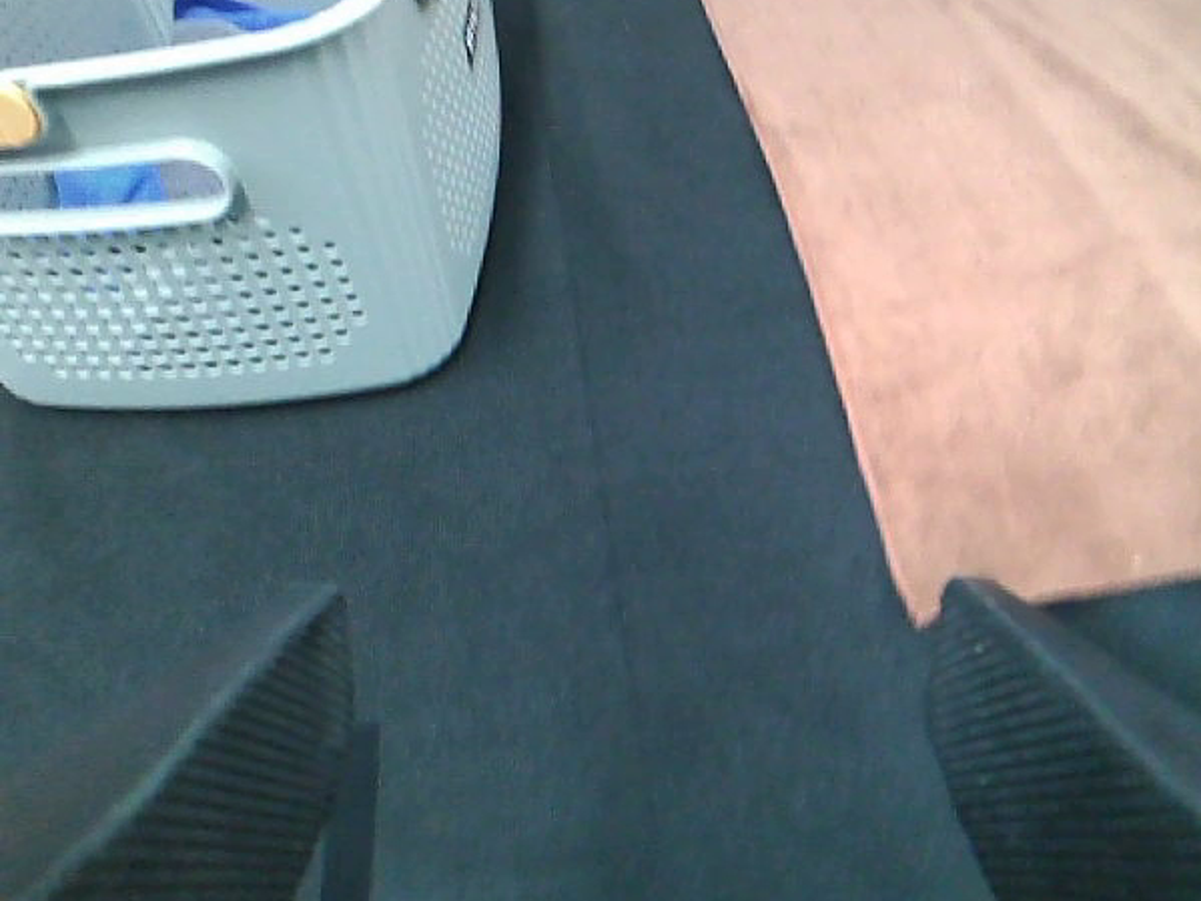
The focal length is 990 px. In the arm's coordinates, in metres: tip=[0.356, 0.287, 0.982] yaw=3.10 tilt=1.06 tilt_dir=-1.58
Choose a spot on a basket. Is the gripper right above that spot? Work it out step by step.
Basket: pixel (261, 253)
Spot straight below the gripper: below the picture
Offset right in the picture ≈ -0.150 m
Offset up in the picture ≈ 0.234 m
Picture right, in the arm's axes = (cos(yaw), sin(yaw)) = (cos(3.10), sin(3.10)) = (-0.999, 0.042)
Picture up, in the arm's axes = (-sin(yaw), cos(yaw)) = (-0.042, -0.999)
Move = offset right × picture right + offset up × picture up = -0.150 × (-0.999, 0.042) + 0.234 × (-0.042, -0.999) = (0.140, -0.240) m
Target = tip + move = (0.356, 0.287) + (0.140, -0.240) = (0.496, 0.047) m
Length of the move = √(0.140² + (-0.240)²) = 0.278 m
Lined up (within 0.02 m)? 0.278 ≥ 0.02, so no
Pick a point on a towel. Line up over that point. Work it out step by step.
Towel: pixel (1025, 253)
Spot straight below the gripper: below the picture
Offset right in the picture ≈ 0.192 m
Offset up in the picture ≈ 0.327 m
Picture right, in the arm's axes = (cos(yaw), sin(yaw)) = (cos(3.10), sin(3.10)) = (-0.999, 0.042)
Picture up, in the arm's axes = (-sin(yaw), cos(yaw)) = (-0.042, -0.999)
Move = offset right × picture right + offset up × picture up = 0.192 × (-0.999, 0.042) + 0.327 × (-0.042, -0.999) = (-0.206, -0.319) m
Target = tip + move = (0.356, 0.287) + (-0.206, -0.319) = (0.150, -0.032) m
Length of the move = √((-0.206)² + (-0.319)²) = 0.380 m
Lined up before the move (within 0.02 m)? 0.380 ≥ 0.02, so no
